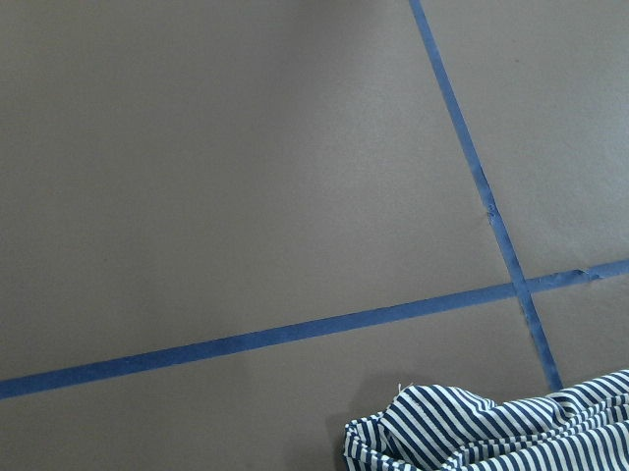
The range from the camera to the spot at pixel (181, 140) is 31.9 cm.
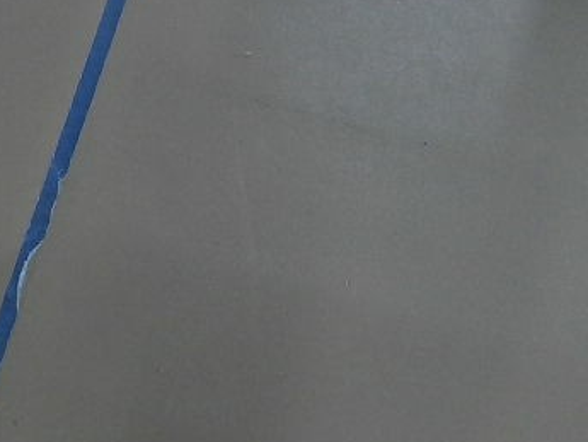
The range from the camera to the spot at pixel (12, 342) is 37.8 cm.
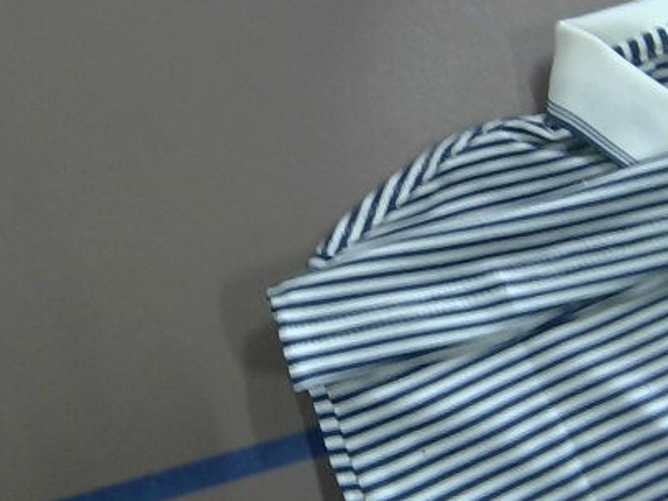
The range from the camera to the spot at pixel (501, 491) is 26.9 cm.
